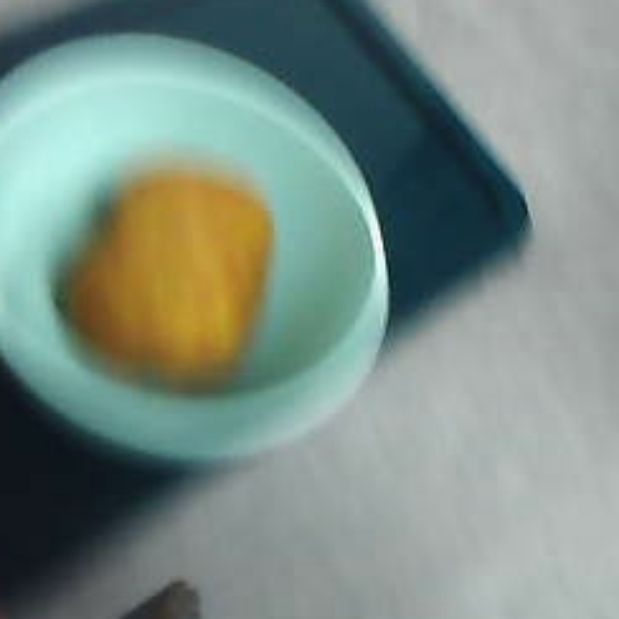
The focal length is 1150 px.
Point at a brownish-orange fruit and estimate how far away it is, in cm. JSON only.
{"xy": [166, 287], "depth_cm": 34.6}
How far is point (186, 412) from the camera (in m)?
0.322
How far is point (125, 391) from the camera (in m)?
0.315
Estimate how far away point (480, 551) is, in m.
0.394
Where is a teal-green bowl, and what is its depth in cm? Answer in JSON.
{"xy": [97, 110], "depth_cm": 35.9}
